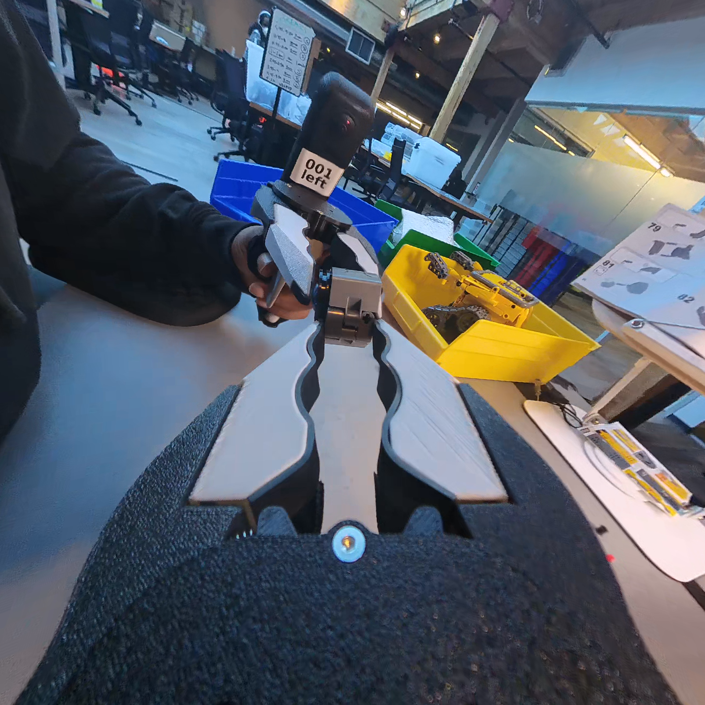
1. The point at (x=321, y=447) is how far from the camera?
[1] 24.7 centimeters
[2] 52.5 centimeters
[1] 24.7 centimeters
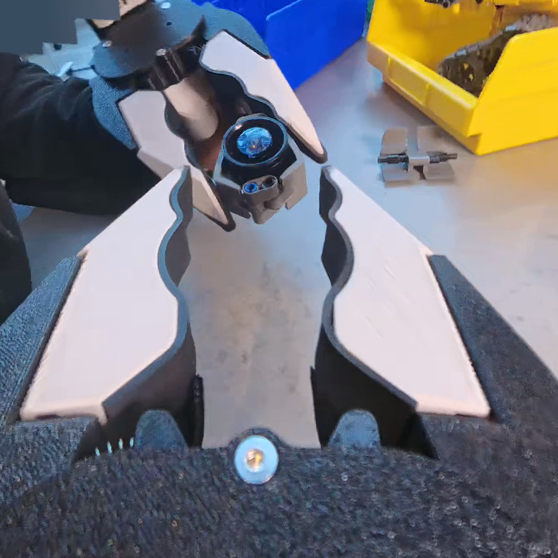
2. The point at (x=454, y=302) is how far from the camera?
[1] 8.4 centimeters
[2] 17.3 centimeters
[1] 8.4 centimeters
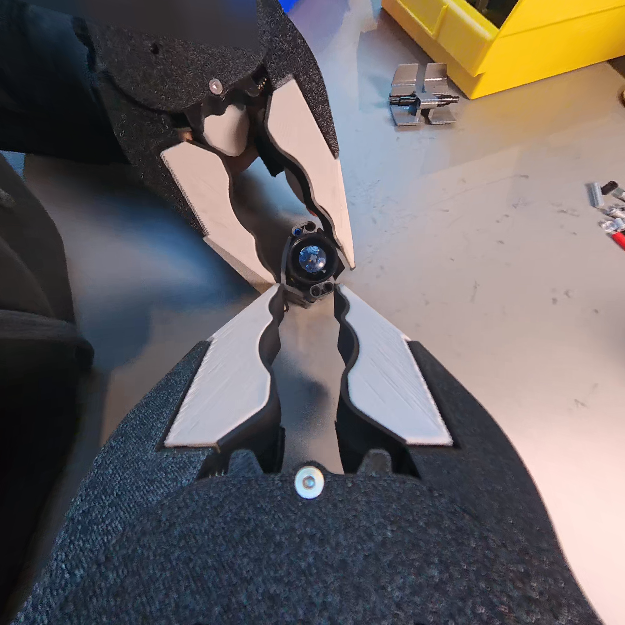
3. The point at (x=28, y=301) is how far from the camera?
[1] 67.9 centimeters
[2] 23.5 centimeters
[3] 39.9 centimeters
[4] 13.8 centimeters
[4] 13.8 centimeters
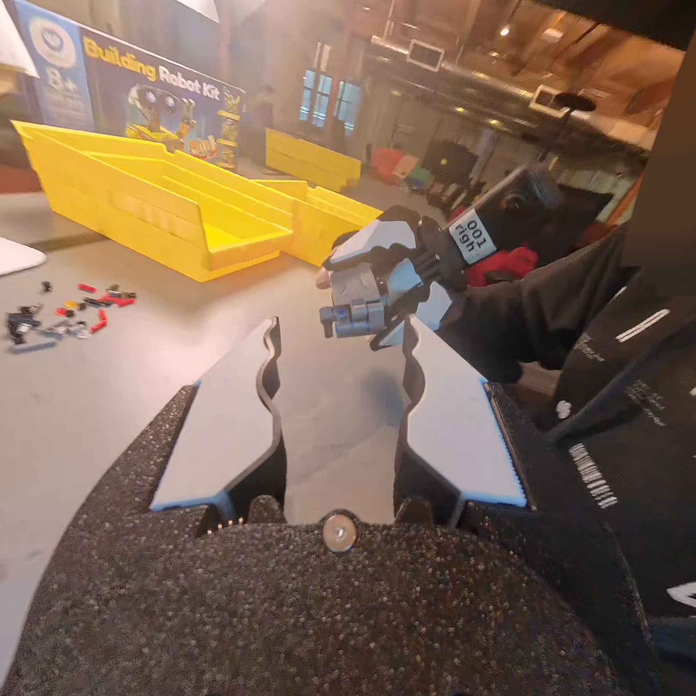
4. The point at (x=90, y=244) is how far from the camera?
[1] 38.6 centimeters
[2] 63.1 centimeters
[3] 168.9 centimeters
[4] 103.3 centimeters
[1] 38.6 centimeters
